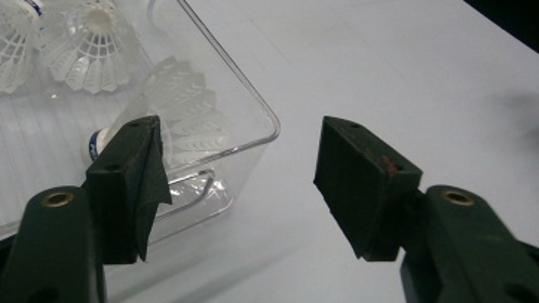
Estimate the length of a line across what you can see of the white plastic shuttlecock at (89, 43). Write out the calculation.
Physical span ≈ 6.7 cm
Opposite edges: (39, 34), (137, 52)
Apparent span = √((137 − 39)² + (52 − 34)²) = 100 px
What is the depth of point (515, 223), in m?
0.26
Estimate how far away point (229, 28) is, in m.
0.32
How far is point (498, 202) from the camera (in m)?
0.27
